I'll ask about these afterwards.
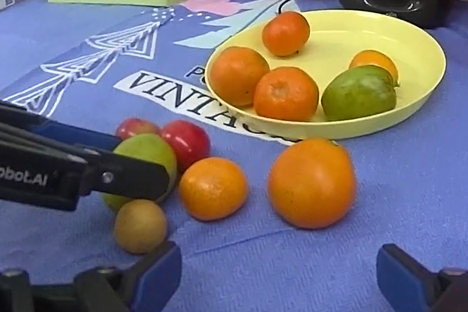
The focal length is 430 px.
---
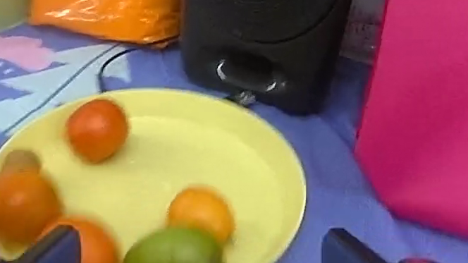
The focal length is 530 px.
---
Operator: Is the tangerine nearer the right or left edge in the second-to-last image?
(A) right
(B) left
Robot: A
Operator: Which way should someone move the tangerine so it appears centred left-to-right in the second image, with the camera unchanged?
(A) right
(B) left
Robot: A
